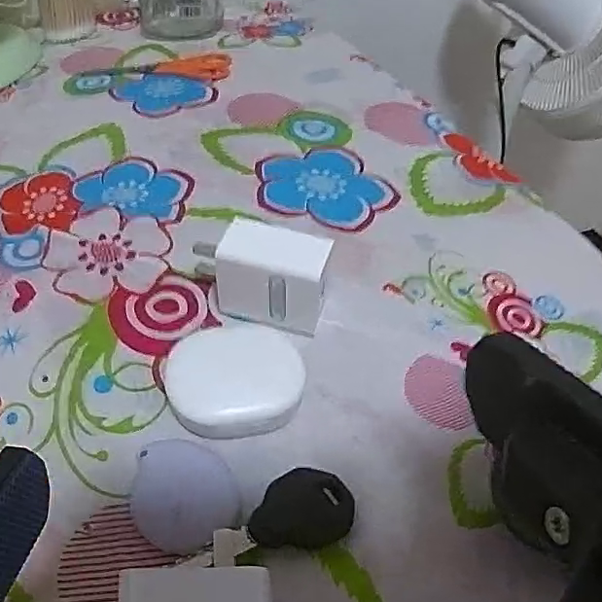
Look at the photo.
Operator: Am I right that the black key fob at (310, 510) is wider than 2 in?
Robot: nope
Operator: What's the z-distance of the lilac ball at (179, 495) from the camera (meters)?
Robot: 0.194 m
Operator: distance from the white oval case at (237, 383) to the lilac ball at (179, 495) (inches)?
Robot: 1.9 in
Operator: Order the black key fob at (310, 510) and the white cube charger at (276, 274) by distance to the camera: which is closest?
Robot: the black key fob
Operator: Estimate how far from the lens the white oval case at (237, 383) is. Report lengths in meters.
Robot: 0.221 m
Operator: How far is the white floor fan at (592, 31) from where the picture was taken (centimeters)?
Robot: 61.7 cm
